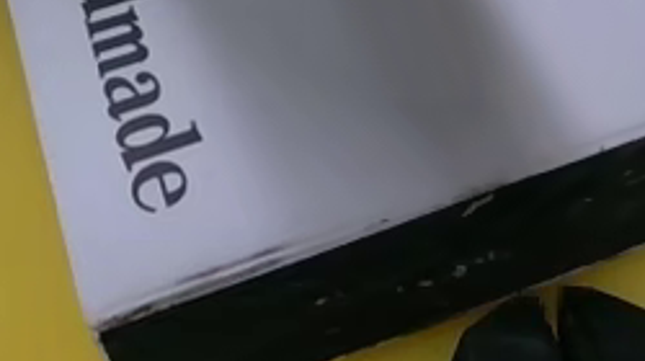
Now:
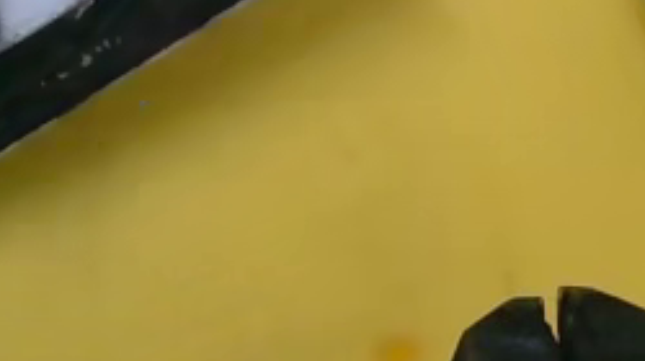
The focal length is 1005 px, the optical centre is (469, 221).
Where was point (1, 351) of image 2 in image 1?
out of view
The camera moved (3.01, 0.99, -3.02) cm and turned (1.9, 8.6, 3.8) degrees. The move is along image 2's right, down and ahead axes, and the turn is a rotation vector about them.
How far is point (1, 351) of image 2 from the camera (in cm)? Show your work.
Same point in image 1: out of view, so can't triangulate
Depth by eye ≈ 11.7 cm
